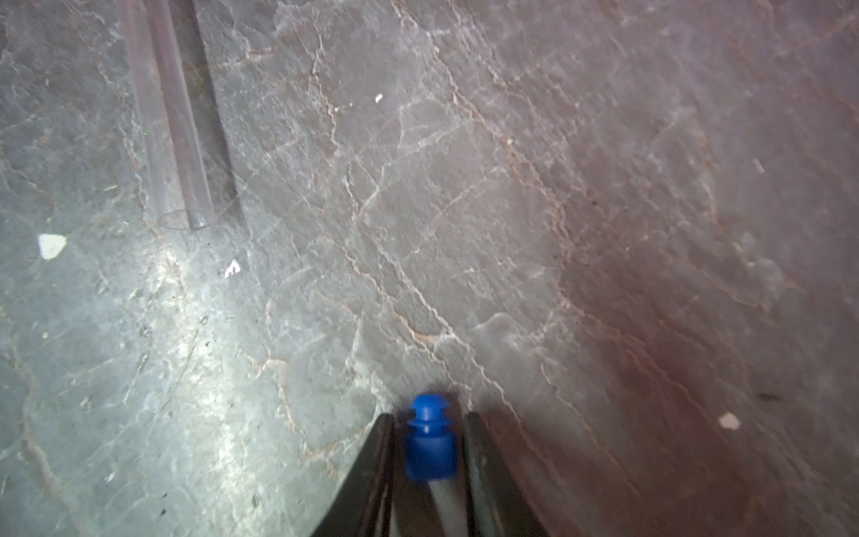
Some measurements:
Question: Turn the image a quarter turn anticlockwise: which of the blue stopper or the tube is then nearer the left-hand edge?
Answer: The tube

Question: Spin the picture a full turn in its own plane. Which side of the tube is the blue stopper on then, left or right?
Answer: Right

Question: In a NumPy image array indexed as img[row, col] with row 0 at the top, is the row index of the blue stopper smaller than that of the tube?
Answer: No

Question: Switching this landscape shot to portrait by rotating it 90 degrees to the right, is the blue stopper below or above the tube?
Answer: Below

